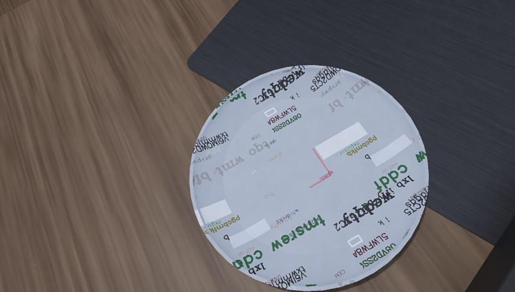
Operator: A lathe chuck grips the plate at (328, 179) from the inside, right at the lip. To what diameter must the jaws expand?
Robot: ~7 inches.
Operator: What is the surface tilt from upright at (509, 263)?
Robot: ~0°.
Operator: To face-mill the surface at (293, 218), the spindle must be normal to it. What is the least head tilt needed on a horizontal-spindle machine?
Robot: ~90°.
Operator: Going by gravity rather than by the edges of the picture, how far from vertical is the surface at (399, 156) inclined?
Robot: ~67°.
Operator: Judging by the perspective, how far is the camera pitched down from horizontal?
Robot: ~65°.
